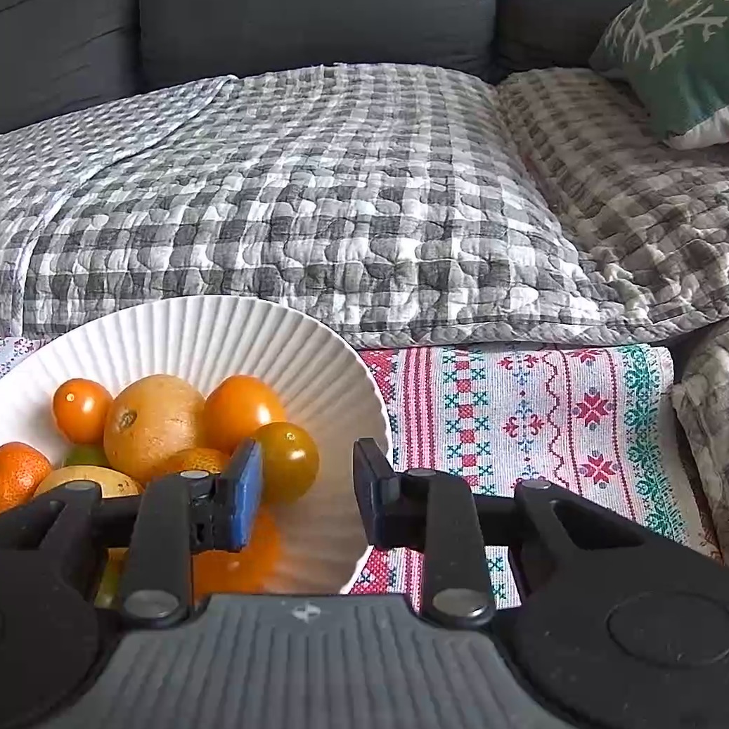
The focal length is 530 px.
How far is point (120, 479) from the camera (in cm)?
18.0
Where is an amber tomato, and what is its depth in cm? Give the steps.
Position in the image: (286, 462)
Opposite edges: (283, 421), (294, 503)
Apparent size = √((294 - 283)² + (503 - 421)²) = 83 px
Real size ≈ 2.9 cm
Depth = focal length · real size / apparent size = 530 · 2.9 / 83 = 18.5 cm
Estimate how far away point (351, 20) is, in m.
0.61
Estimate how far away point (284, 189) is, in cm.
32.3
